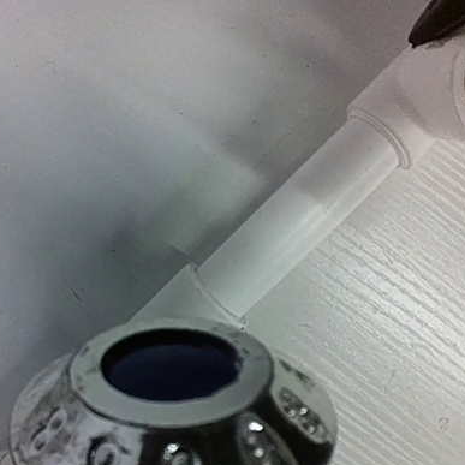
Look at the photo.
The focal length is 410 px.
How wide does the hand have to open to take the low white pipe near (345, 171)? roughly 2.4 centimetres
